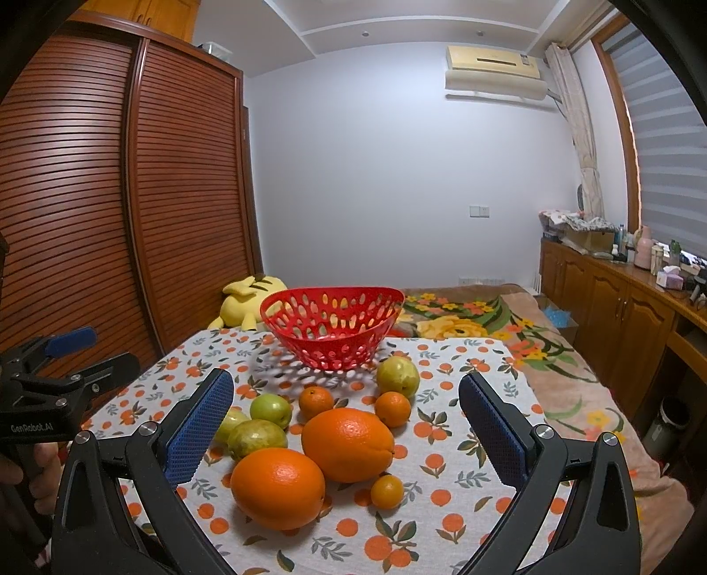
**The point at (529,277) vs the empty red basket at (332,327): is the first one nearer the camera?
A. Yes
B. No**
B

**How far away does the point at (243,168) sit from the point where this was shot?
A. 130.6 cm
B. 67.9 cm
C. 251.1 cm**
A

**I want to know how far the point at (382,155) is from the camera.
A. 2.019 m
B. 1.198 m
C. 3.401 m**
A

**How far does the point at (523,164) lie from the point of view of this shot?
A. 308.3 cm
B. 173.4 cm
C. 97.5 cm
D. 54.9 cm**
B

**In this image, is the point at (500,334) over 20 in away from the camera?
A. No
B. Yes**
B

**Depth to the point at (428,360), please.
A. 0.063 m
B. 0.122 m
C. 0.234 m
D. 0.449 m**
D

